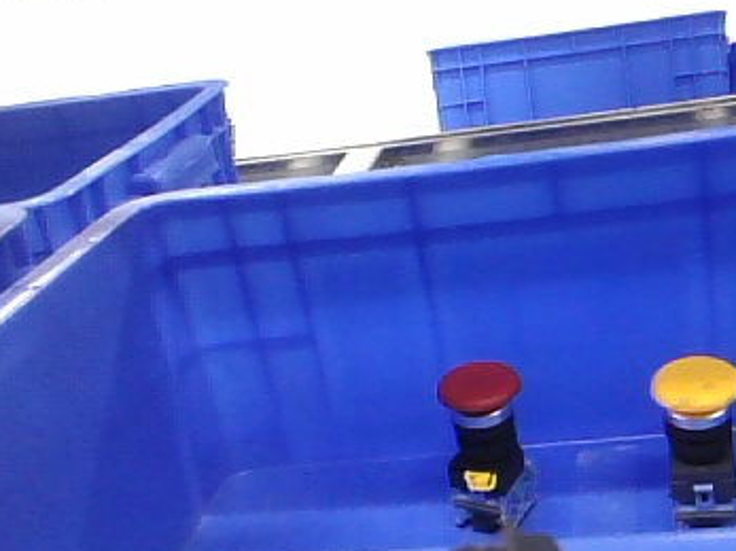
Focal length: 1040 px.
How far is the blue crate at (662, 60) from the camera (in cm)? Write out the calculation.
Real span ≈ 40.8 cm
Edges: (435, 91), (729, 52)
Span in the image = √((729 - 435)² + (91 - 52)²) = 297 px
Depth = focal length × real span / span in the image = 1040 × 40.8 / 297 = 142.9 cm
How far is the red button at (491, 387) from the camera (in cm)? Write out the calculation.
Real span ≈ 3.7 cm
Edges: (440, 387), (520, 387)
Span in the image = 520 - 440 = 80 px
Depth = focal length × real span / span in the image = 1040 × 3.7 / 80 = 48.1 cm
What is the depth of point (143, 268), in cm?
50.2
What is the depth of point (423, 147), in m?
1.15
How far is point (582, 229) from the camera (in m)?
0.50
